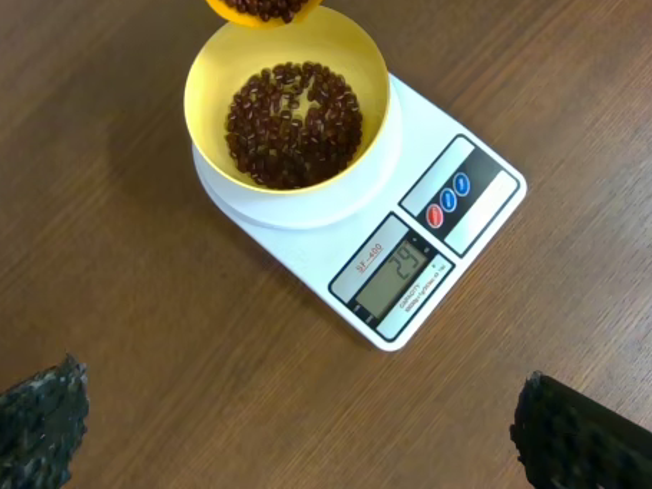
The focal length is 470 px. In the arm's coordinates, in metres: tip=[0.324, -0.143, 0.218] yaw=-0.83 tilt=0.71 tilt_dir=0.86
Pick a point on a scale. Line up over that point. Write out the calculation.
Scale: at (380, 238)
Where the gripper would land: (342, 362)
Offset right in the image ≈ 0.026 m
Offset up in the image ≈ 0.080 m
Image right, in the arm's axes = (cos(yaw), sin(yaw)) = (cos(-0.83), sin(-0.83)) = (0.675, -0.738)
Image up, in the arm's axes = (-sin(yaw), cos(yaw)) = (0.738, 0.675)
Move = offset right × image right + offset up × image up = 0.026 × (0.675, -0.738) + 0.080 × (0.738, 0.675) = (0.077, 0.035) m
Goal = tip + move = (0.324, -0.143) + (0.077, 0.035) = (0.401, -0.108) m
Distance to move = √(0.077² + 0.035²) = 0.085 m
Already lined up (within 0.02 m)? 0.085 ≥ 0.02, so no
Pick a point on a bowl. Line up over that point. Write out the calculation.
Bowl: at (328, 42)
Where the gripper would land: (342, 362)
Offset right in the image ≈ -0.004 m
Offset up in the image ≈ 0.199 m
Image right, in the arm's axes = (cos(yaw), sin(yaw)) = (cos(-0.83), sin(-0.83)) = (0.675, -0.738)
Image up, in the arm's axes = (-sin(yaw), cos(yaw)) = (0.738, 0.675)
Move = offset right × image right + offset up × image up = -0.004 × (0.675, -0.738) + 0.199 × (0.738, 0.675) = (0.144, 0.137) m
Goal = tip + move = (0.324, -0.143) + (0.144, 0.137) = (0.468, -0.006) m
Distance to move = √(0.144² + 0.137²) = 0.199 m
Already lined up (within 0.02 m)? 0.199 ≥ 0.02, so no
